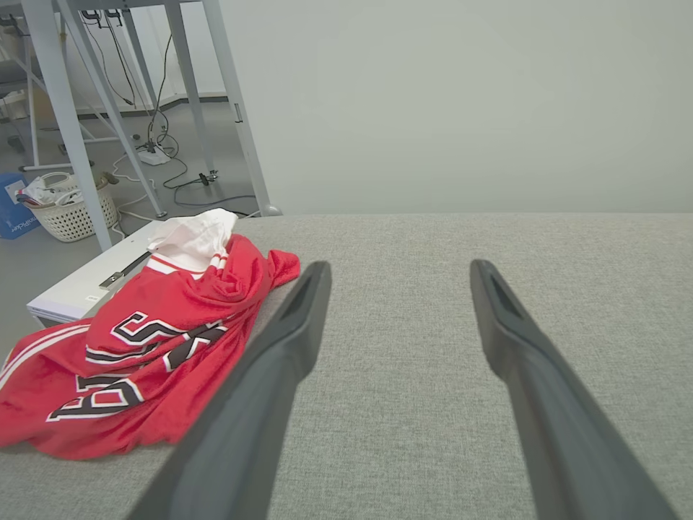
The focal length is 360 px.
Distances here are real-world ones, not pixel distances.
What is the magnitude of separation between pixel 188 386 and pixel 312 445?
0.09 meters

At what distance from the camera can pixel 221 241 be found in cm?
32.1

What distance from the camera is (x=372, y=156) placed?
0.65 m

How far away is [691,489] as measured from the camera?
169mm

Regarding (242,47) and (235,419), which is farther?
(242,47)

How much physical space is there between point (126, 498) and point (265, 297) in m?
0.17

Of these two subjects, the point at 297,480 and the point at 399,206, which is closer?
the point at 297,480

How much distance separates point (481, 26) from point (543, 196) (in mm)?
313

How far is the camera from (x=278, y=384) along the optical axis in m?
0.07

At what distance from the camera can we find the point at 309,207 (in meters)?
0.76

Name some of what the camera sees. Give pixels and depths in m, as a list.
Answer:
- garment (134, 347): 0.254 m

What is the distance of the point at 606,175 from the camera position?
1.866ft

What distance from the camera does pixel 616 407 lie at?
20.9 centimetres

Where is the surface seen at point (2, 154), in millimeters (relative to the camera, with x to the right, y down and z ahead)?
(-1900, -586, 2038)

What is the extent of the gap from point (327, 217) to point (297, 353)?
0.41 metres

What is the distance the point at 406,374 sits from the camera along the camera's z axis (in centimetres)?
25.3

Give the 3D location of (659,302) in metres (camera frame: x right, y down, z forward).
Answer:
(0.266, 0.037, 0.269)

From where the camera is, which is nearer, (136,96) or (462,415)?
(462,415)
